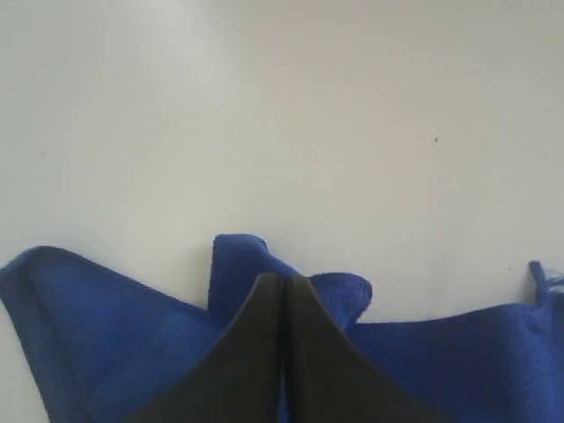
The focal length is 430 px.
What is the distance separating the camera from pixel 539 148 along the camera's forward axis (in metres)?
0.263

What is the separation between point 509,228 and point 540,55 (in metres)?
0.118

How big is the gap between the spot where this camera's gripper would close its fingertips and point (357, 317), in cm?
13.7

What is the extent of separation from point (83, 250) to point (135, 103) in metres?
0.114

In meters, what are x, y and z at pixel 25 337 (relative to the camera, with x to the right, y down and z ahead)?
(-0.161, 0.091, 0.276)

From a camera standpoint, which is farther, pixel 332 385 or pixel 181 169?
pixel 181 169

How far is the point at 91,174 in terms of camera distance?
0.315 m

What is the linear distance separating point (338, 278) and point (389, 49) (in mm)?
163

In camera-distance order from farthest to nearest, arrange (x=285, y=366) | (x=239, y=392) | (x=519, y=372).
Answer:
(x=519, y=372)
(x=285, y=366)
(x=239, y=392)

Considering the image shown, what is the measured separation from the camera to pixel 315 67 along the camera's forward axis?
310 mm

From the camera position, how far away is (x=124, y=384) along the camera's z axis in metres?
0.251

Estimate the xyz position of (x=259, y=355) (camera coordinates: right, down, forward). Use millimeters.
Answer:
(-4, 29, 77)

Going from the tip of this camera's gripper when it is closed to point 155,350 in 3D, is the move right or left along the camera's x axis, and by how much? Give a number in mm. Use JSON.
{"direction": "left", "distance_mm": 73}

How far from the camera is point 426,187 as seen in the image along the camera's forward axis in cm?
26.8

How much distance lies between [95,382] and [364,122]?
0.229 m

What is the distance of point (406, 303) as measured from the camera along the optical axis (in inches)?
9.80

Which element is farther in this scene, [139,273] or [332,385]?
[139,273]

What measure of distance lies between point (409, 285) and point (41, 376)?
0.228m

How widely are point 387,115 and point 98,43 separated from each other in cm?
24.0

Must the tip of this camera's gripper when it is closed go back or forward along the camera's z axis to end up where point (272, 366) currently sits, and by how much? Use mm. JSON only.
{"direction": "back", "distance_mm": 45}

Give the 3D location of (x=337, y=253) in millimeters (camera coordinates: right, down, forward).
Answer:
(34, 37, 265)

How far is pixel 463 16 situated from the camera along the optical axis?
0.300 metres

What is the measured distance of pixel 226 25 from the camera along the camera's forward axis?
0.337m

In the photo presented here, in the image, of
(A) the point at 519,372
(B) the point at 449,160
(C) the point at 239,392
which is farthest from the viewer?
(B) the point at 449,160

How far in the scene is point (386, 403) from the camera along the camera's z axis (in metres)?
0.064

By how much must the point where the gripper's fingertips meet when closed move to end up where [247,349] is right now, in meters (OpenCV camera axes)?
(-0.006, -0.004, -0.041)

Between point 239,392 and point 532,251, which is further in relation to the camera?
point 532,251
